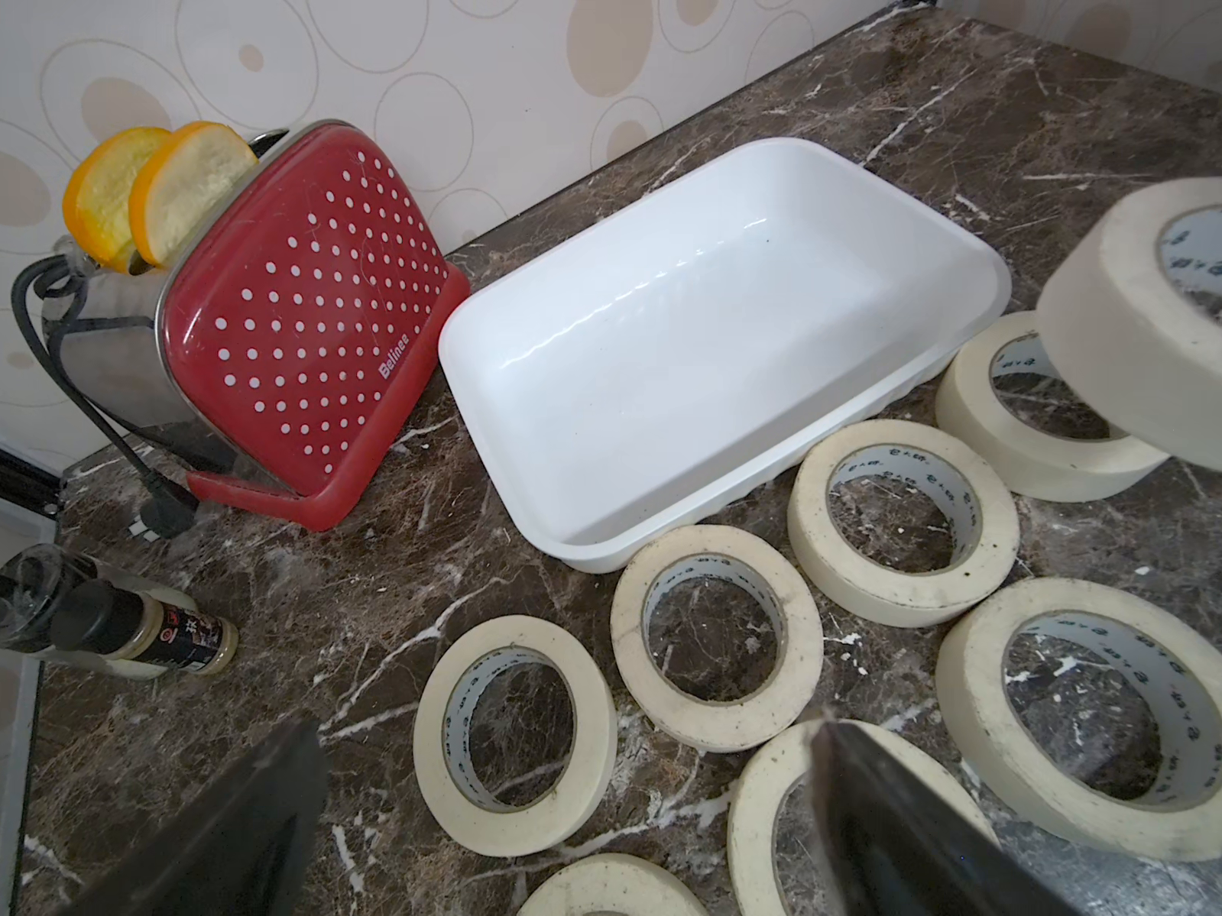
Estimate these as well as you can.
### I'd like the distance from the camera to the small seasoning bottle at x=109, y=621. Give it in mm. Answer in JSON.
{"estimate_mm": 311}

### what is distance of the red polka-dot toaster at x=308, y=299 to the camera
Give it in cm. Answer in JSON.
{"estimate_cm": 35}

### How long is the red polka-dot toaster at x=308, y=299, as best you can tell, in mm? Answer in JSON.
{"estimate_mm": 305}

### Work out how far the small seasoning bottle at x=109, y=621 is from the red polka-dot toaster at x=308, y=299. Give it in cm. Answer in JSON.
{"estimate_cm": 22}

